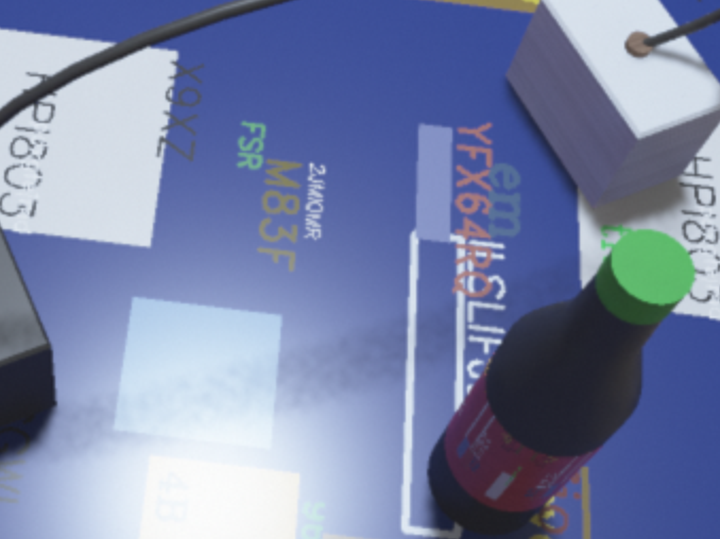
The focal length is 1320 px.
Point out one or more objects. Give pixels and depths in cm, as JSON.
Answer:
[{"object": "bottle", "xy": [557, 389], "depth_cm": 53.2}]

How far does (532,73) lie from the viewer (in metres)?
0.773

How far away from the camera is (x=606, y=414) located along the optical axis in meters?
0.539

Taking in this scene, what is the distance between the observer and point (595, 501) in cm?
68.5

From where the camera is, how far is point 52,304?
2.238 feet

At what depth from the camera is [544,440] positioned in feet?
1.816
